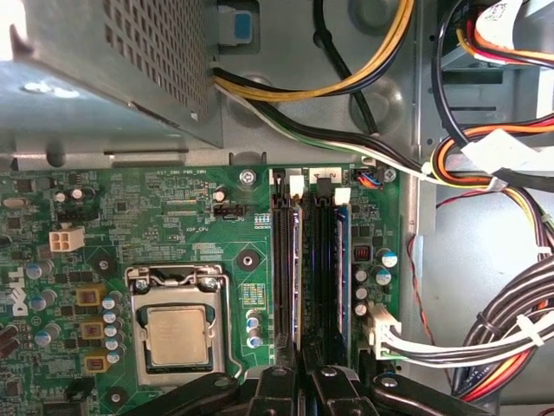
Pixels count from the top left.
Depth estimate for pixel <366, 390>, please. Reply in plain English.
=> 99 mm from the camera.
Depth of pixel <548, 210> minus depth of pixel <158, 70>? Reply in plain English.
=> Estimated 122 mm.
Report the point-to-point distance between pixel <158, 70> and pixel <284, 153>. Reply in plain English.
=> Just about 113 mm.
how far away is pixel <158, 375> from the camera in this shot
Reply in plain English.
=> 182 mm.
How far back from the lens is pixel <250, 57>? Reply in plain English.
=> Around 179 mm.
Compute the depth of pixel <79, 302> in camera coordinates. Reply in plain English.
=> Approximately 174 mm.
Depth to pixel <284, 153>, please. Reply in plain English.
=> Around 184 mm.
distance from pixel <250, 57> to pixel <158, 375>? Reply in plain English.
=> Around 175 mm, point to point.
